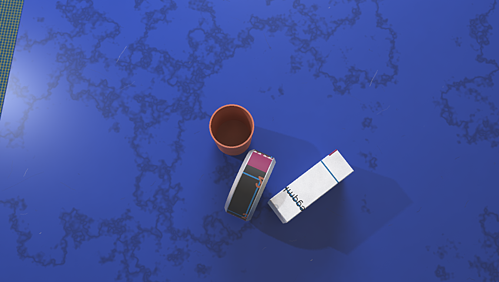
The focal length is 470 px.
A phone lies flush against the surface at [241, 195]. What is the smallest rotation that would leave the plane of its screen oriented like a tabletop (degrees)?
26
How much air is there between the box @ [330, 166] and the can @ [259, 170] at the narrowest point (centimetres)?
1.1
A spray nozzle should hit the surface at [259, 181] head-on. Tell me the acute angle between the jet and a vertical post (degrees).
5
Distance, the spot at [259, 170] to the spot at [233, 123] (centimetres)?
10.9
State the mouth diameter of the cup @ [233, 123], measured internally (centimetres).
5.0
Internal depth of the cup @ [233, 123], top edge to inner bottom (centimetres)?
6.5
